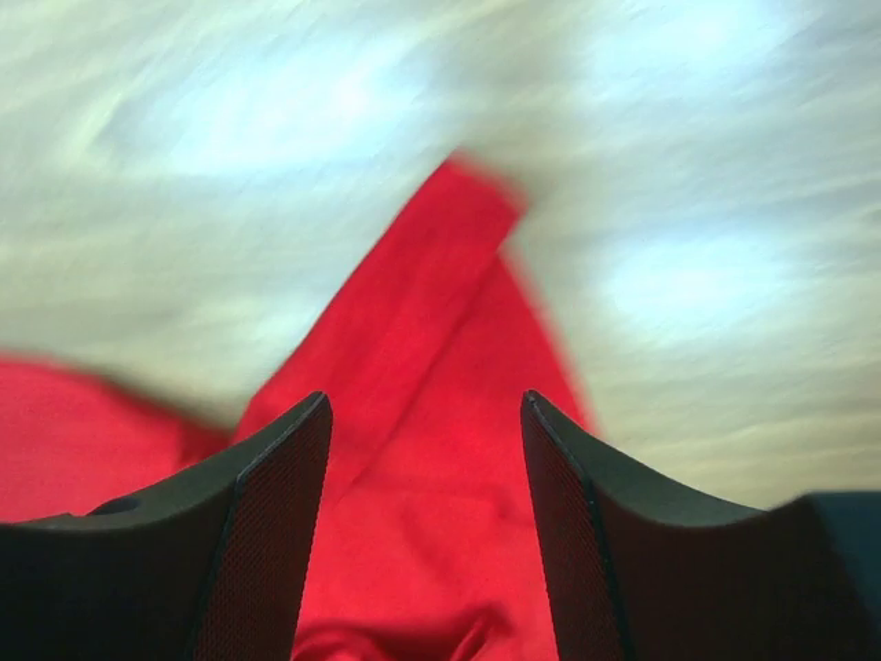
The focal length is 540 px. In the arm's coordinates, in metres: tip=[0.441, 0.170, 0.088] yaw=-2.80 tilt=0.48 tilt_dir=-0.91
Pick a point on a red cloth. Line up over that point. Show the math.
Red cloth: at (427, 350)
Where the gripper would land: (456, 313)
Gap right in the image ≈ -0.011 m
Gap up in the image ≈ -0.016 m
Image right, in the arm's axes = (cos(yaw), sin(yaw)) = (cos(-2.80), sin(-2.80)) = (-0.942, -0.335)
Image up, in the arm's axes = (-sin(yaw), cos(yaw)) = (0.335, -0.942)
Move = gap right × image right + gap up × image up = -0.011 × (-0.942, -0.335) + (-0.016) × (0.335, -0.942) = (0.005, 0.019) m
Goal = tip + move = (0.441, 0.170) + (0.005, 0.019) = (0.446, 0.189) m
Distance to move = √(0.005² + 0.019²) = 0.01965 m
Lined up before the move (within 0.02 m)? 0.01965 < 0.02, so yes
